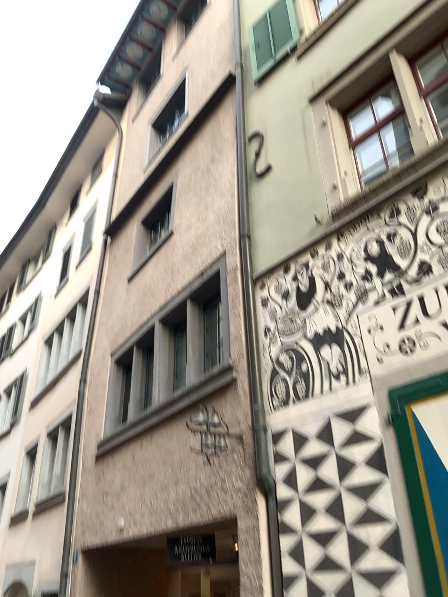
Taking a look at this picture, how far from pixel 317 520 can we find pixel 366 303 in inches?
65.5

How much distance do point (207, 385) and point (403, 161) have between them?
2.56 meters

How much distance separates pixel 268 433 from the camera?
14.0ft

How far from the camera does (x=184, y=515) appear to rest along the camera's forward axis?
4.88 meters

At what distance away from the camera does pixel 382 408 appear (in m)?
3.54

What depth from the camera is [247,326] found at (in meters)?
4.88

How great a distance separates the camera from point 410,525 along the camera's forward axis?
3.14 m

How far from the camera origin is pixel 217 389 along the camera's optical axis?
4.55 m

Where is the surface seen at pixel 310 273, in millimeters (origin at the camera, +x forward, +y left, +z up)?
(4477, -765, 216)

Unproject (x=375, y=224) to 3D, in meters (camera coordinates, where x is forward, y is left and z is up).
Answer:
(4.10, -1.24, 0.60)

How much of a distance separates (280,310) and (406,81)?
93.4 inches

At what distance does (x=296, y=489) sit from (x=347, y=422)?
0.68 metres

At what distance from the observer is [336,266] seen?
14.0ft

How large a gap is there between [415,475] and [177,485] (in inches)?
101

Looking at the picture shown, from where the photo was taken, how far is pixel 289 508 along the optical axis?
3889 mm

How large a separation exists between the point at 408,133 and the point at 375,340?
194cm

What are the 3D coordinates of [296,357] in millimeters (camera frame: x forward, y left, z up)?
(4301, -614, -515)

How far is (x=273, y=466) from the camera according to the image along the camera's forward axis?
13.5ft
